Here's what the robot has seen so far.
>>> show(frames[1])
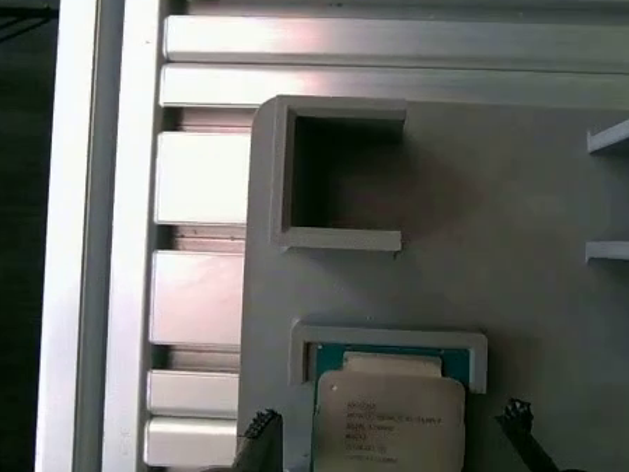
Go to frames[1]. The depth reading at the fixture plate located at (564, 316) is 17.0 centimeters.
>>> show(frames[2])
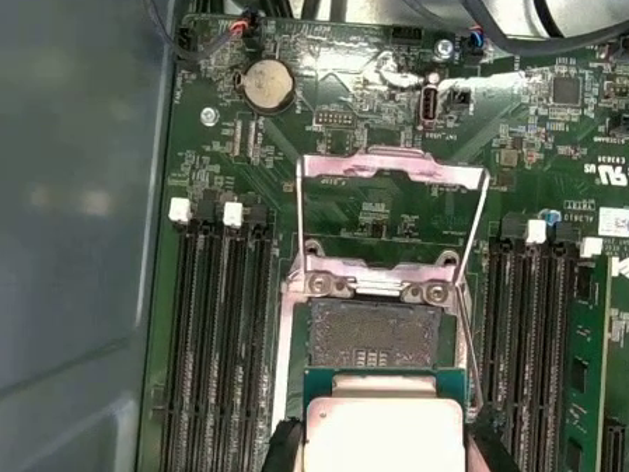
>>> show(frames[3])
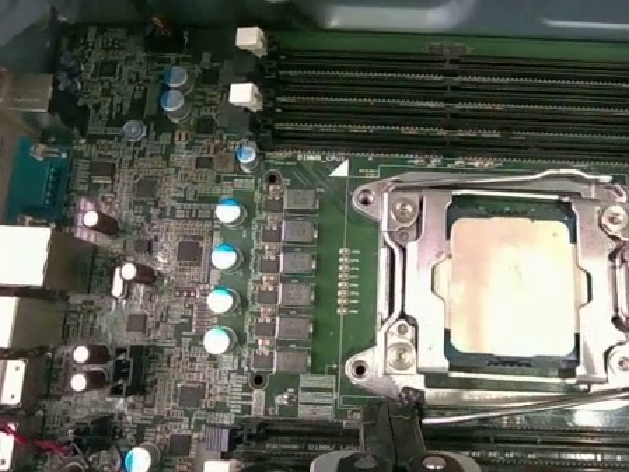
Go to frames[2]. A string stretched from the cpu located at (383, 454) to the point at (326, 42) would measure 16.0 centimeters.
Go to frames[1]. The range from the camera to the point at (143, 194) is 19.0 centimeters.
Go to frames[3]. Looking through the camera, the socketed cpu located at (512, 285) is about 17.4 centimeters away.
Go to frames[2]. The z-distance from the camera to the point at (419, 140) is 22.4 centimeters.
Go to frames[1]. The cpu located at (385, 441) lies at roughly 15.9 centimeters from the camera.
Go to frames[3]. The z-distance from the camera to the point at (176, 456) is 17.9 centimeters.
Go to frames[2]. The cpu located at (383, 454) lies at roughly 15.0 centimeters from the camera.
